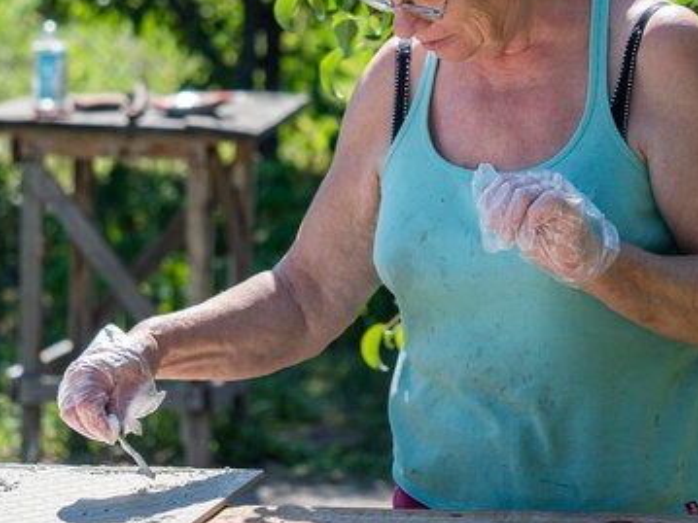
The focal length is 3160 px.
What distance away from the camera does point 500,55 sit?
382 centimetres

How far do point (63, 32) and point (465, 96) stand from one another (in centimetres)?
1079

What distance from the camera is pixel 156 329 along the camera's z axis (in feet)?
13.2

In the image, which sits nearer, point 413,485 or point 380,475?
point 413,485

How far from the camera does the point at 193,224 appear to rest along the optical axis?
8.39 meters

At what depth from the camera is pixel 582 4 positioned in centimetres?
378

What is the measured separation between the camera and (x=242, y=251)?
9185mm

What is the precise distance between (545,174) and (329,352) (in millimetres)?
6873

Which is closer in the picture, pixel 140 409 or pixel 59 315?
pixel 140 409

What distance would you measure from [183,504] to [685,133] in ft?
2.46

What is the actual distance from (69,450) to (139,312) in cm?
54

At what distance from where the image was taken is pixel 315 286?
4.19 m

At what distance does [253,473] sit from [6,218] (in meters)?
7.94

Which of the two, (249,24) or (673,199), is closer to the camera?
(673,199)

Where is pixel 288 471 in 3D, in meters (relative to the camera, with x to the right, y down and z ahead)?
(-0.17, 0.59, 8.84)

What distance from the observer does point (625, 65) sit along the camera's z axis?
12.1 ft

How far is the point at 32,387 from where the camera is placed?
8.54 meters

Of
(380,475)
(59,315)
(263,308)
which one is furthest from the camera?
(59,315)

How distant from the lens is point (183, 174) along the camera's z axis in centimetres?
1230

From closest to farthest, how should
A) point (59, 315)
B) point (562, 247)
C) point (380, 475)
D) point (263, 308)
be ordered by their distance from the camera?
point (562, 247) < point (263, 308) < point (380, 475) < point (59, 315)

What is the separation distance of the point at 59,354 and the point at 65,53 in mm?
939

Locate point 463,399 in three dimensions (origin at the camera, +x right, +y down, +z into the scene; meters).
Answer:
(0.14, 0.17, 3.87)

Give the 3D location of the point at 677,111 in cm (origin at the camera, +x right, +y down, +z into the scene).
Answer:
(38, -17, 362)
